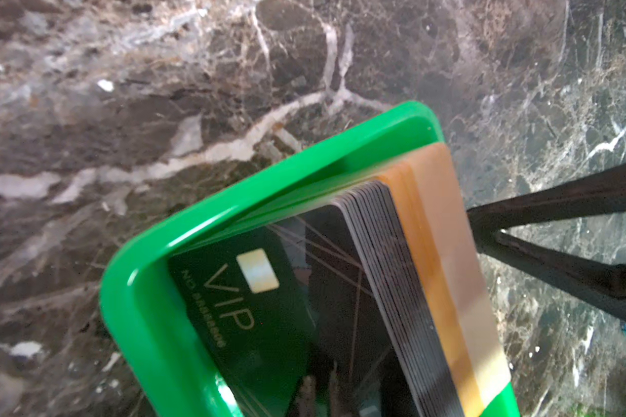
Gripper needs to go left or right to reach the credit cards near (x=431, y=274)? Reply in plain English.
Right, judging by the image.
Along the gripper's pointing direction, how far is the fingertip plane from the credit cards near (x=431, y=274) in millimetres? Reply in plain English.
15 mm more.
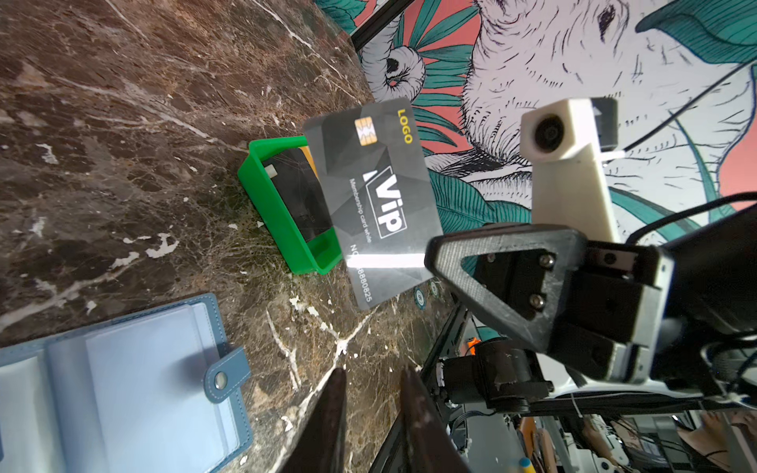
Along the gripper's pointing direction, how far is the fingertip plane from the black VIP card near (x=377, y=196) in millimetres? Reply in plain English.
59 mm more.
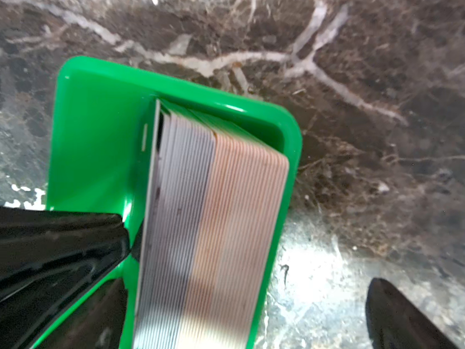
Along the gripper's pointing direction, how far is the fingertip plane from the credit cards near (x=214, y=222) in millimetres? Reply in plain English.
9 mm more.
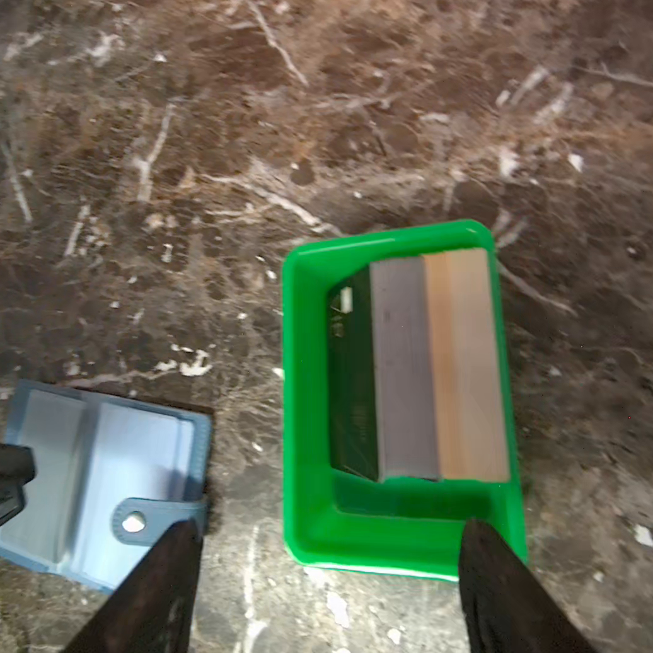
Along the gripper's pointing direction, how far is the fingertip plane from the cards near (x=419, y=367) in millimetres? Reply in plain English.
82 mm more.
